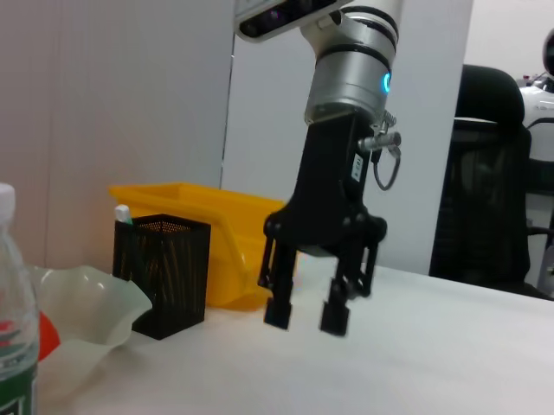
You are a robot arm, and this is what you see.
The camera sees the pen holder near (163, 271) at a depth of 20.2 inches.
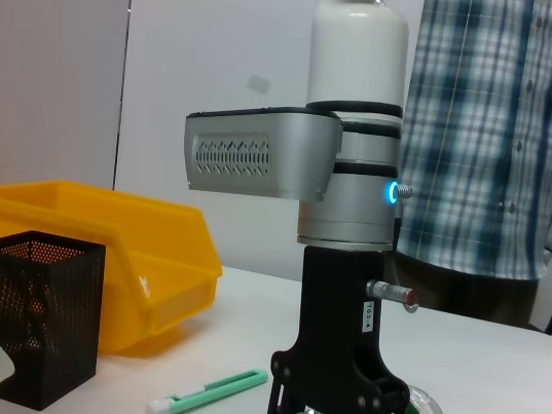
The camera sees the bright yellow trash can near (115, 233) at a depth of 20.1 inches.
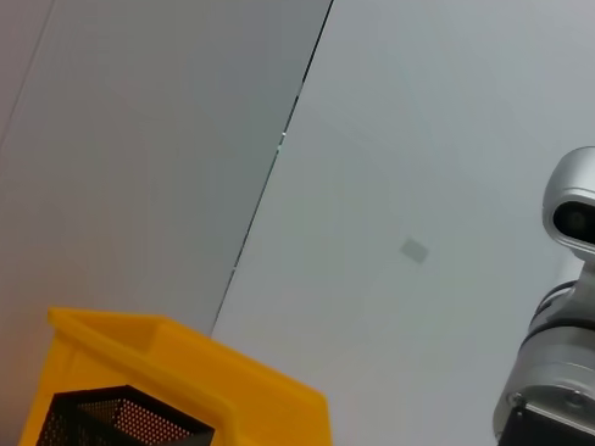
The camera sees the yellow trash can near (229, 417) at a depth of 18.8 inches.
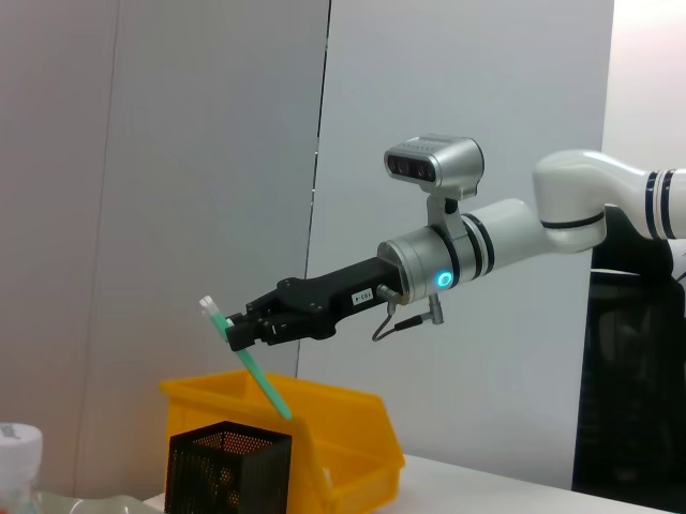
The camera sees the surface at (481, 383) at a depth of 35.6 inches.
